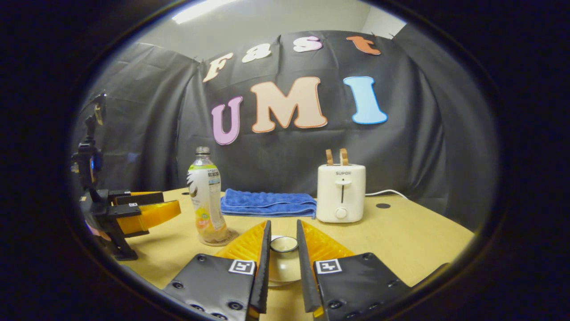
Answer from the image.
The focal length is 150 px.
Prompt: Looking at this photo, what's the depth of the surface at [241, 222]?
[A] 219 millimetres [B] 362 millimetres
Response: B

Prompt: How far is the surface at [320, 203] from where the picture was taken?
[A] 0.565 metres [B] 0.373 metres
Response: B

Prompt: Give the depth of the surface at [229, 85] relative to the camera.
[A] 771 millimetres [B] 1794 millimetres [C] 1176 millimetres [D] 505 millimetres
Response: A

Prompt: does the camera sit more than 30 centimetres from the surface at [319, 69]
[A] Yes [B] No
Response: A

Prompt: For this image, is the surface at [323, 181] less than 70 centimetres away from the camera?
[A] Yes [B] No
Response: A

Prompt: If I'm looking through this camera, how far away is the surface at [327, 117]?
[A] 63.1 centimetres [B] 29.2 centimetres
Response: A

